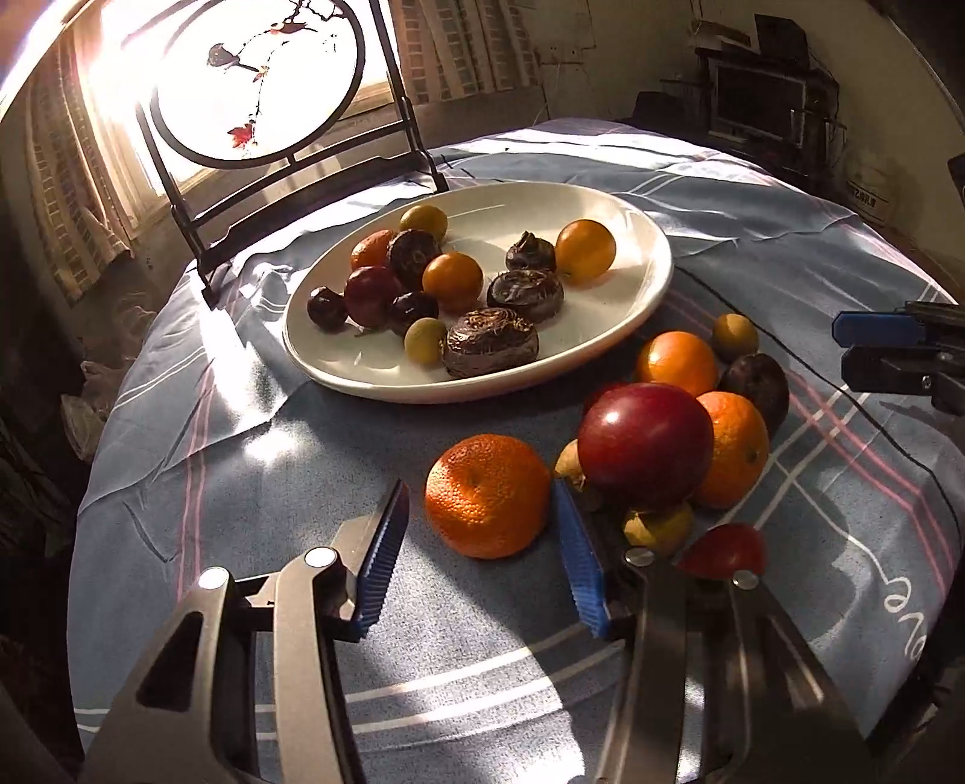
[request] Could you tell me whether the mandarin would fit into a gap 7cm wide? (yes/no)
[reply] Yes
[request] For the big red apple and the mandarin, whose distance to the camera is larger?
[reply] mandarin
